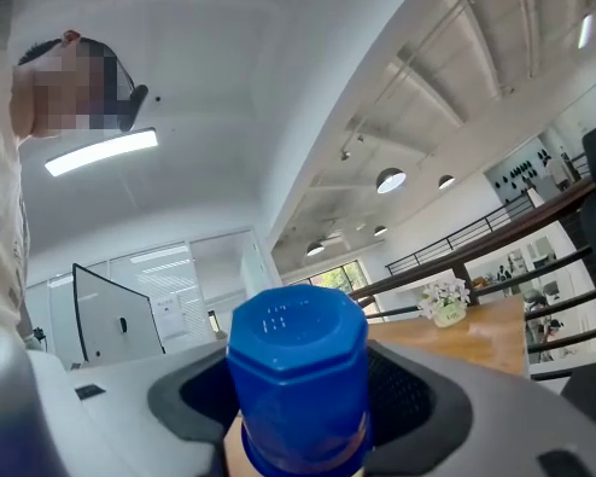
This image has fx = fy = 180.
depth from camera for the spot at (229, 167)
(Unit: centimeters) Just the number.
301
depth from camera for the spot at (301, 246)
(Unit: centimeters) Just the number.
605
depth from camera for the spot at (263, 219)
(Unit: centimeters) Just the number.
285
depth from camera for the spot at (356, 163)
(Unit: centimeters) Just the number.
420
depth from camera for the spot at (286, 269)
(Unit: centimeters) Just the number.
558
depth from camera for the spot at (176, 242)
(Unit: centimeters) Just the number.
224
